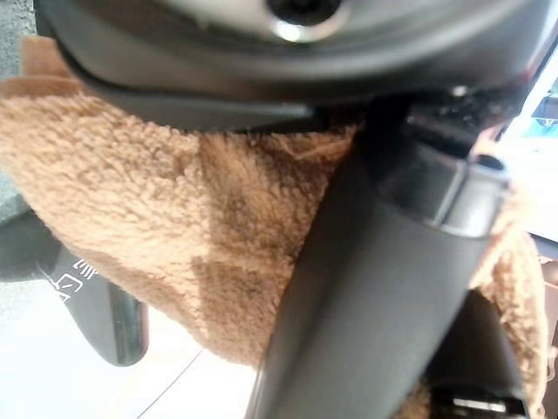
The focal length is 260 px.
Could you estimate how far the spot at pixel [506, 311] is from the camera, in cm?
Approx. 7.5 centimeters

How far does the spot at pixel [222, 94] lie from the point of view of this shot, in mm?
Approx. 52 millimeters

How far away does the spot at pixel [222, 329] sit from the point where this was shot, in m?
Approx. 0.088 meters

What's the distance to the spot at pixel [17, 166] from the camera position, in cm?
Approx. 7.4 centimeters

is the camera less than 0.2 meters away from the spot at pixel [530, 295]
Yep

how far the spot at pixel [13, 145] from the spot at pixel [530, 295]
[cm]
Approx. 14.9 centimeters

